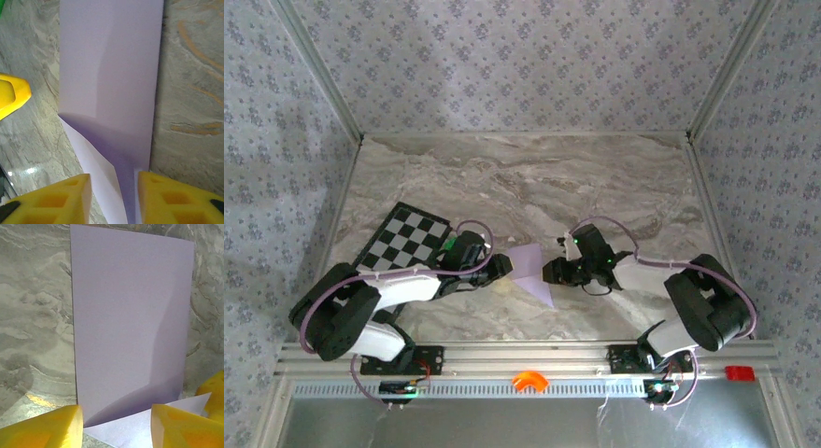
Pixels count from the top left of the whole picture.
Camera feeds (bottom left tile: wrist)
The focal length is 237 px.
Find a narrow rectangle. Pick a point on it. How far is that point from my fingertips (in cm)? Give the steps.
Where the fingertips would meet: at (115, 418), depth ~ 9.3 cm
Narrow rectangle: at (129, 310), depth ~ 13.4 cm
Forward = object depth - fingertip depth = 13.4 - 9.3 = 4.1 cm
Right of the fingertips ~ 0.8 cm
Down from the fingertips ~ -4.5 cm
Straight-line distance = sqrt(forward**2 + right**2 + down**2) = sqrt(4.1**2 + 0.8**2 + (-4.5)**2) = 6.1 cm
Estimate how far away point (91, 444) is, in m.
0.131
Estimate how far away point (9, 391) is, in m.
0.094
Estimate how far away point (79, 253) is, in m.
0.106
